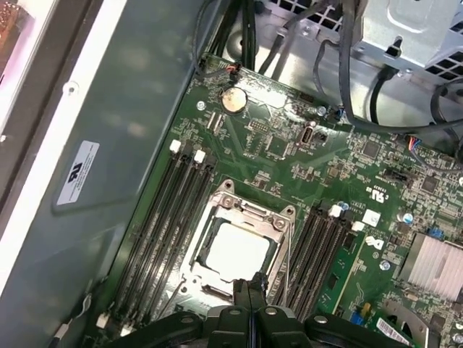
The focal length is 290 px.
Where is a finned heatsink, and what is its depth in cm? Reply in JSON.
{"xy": [434, 264], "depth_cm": 23.2}
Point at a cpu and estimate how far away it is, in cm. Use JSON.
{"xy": [235, 247], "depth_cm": 23.3}
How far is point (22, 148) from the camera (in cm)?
8.7
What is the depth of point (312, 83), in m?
0.256
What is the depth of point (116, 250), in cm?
24.0
